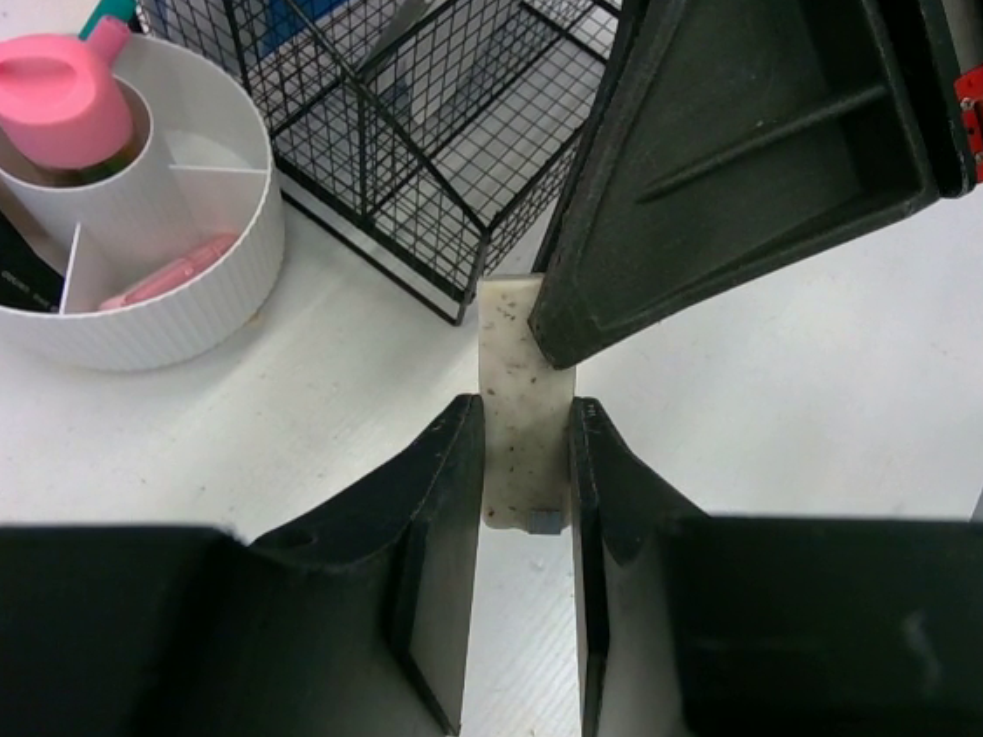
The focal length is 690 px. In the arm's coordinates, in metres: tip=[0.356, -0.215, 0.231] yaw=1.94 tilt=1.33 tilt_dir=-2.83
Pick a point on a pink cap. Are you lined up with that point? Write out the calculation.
Pink cap: at (56, 100)
Where the gripper would land if lowered straight down: (526, 410)
Gap right in the image ≈ -0.158 m
Gap up in the image ≈ 0.127 m
Image right, in the arm's axes = (cos(yaw), sin(yaw)) = (cos(1.94), sin(1.94)) = (-0.361, 0.933)
Image up, in the arm's axes = (-sin(yaw), cos(yaw)) = (-0.933, -0.361)
Move = gap right × image right + gap up × image up = -0.158 × (-0.361, 0.933) + 0.127 × (-0.933, -0.361) = (-0.061, -0.193) m
Target = tip + move = (0.356, -0.215) + (-0.061, -0.193) = (0.295, -0.408) m
Distance to move = √((-0.061)² + (-0.193)²) = 0.202 m
Lined up (within 0.02 m)? 0.202 ≥ 0.02, so no
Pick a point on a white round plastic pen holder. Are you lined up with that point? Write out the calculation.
White round plastic pen holder: at (201, 179)
Where the gripper would land if lowered straight down: (526, 410)
Gap right in the image ≈ -0.127 m
Gap up in the image ≈ 0.146 m
Image right, in the arm's axes = (cos(yaw), sin(yaw)) = (cos(1.94), sin(1.94)) = (-0.361, 0.933)
Image up, in the arm's axes = (-sin(yaw), cos(yaw)) = (-0.933, -0.361)
Move = gap right × image right + gap up × image up = -0.127 × (-0.361, 0.933) + 0.146 × (-0.933, -0.361) = (-0.090, -0.171) m
Target = tip + move = (0.356, -0.215) + (-0.090, -0.171) = (0.266, -0.386) m
Distance to move = √((-0.090)² + (-0.171)²) = 0.193 m
Lined up (within 0.02 m)? 0.193 ≥ 0.02, so no
